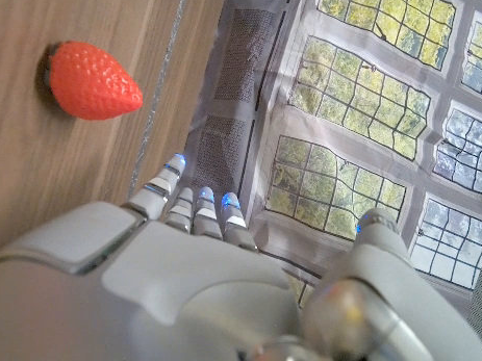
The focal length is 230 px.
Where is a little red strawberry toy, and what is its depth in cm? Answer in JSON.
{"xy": [92, 80], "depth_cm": 13.1}
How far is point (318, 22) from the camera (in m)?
0.536
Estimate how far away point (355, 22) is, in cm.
54.5
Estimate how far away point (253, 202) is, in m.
0.551
